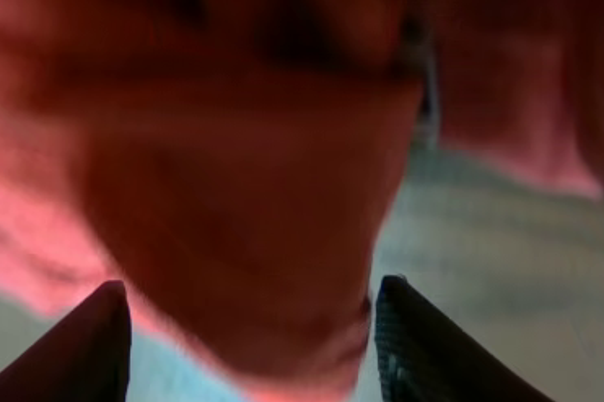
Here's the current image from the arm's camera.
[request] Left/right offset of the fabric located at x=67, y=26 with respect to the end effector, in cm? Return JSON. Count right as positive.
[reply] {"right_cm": -3.6}
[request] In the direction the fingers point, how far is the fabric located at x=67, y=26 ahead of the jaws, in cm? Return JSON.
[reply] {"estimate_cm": 3.3}
